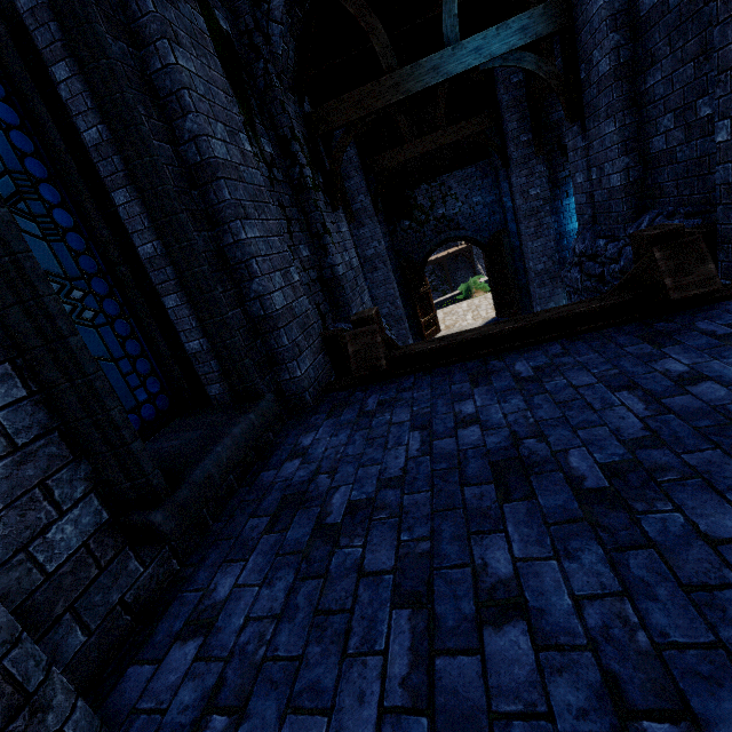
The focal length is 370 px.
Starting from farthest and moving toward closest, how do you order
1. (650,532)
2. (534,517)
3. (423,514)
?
1. (423,514)
2. (534,517)
3. (650,532)

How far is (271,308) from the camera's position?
378cm

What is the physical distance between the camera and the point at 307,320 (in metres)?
4.52

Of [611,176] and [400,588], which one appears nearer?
[400,588]

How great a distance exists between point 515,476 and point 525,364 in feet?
5.37

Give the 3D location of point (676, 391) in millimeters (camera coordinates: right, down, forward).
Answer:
(2045, 169, 2410)

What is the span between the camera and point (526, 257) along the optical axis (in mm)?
12102

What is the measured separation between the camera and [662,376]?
8.57 feet

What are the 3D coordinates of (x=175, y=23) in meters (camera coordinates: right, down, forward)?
(-1.69, -3.05, 3.25)

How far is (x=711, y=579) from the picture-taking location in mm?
1345

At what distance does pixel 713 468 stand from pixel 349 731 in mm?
1974

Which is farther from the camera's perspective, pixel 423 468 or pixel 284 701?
pixel 423 468

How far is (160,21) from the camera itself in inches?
120

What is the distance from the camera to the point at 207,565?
227 cm

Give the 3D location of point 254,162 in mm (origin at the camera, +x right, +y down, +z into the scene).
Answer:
(-1263, -2299, 4145)

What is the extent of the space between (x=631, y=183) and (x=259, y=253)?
17.7ft

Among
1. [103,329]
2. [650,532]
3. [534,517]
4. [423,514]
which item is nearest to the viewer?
[650,532]

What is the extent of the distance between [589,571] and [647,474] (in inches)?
27.4

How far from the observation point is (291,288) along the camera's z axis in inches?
169

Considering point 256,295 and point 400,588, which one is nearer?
point 400,588

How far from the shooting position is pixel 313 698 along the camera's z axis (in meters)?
1.39

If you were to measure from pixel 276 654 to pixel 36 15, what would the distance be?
3.95m

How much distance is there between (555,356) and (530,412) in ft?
3.37
